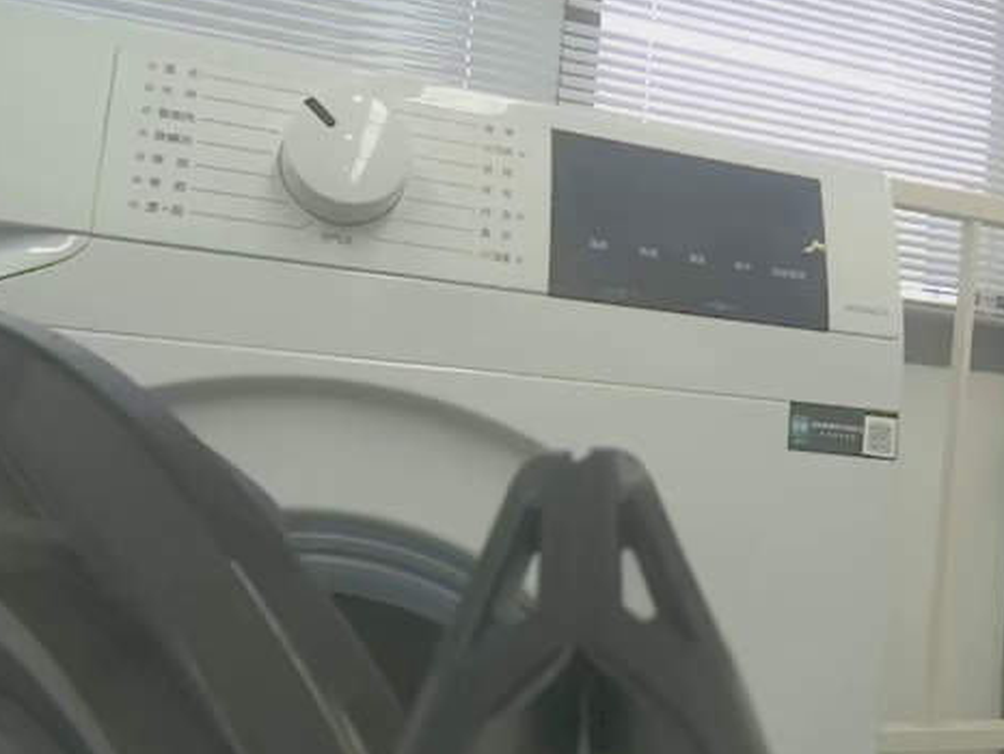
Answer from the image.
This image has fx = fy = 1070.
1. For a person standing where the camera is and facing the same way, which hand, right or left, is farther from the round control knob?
Right.
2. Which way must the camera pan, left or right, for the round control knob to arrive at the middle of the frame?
Left.
